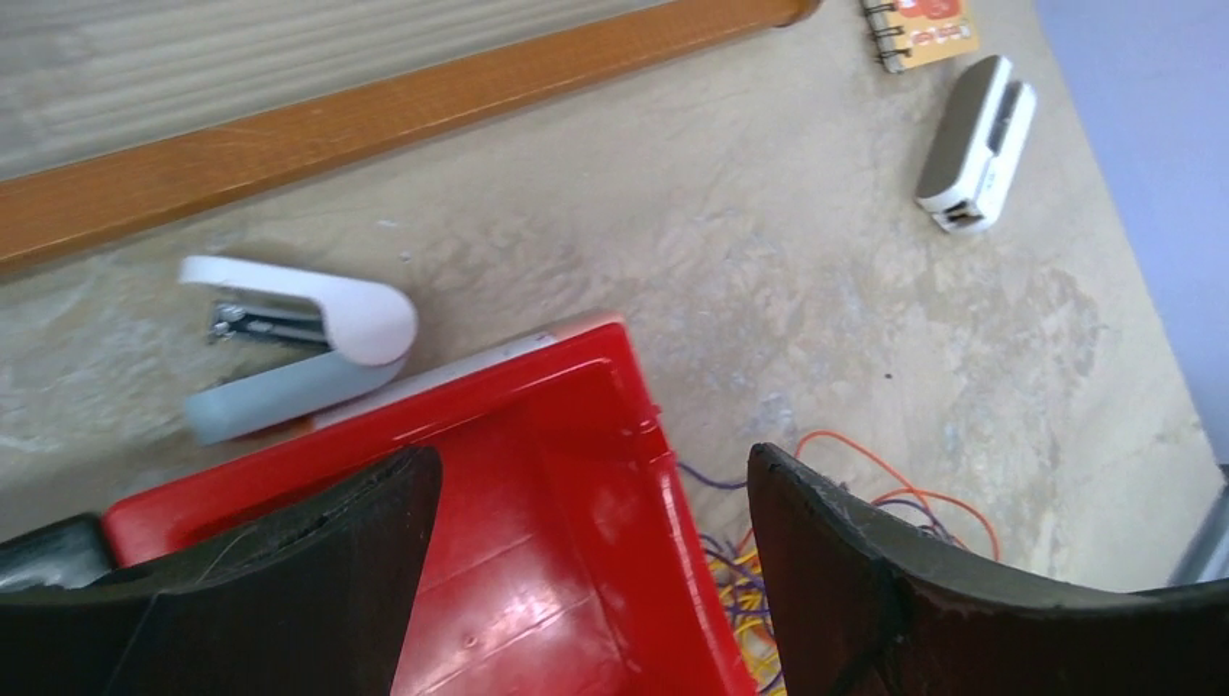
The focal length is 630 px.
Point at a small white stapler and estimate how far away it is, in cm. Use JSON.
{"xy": [992, 102], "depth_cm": 33.8}
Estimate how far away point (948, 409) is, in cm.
34.4
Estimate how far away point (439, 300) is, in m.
0.226
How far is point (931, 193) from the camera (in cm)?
33.4
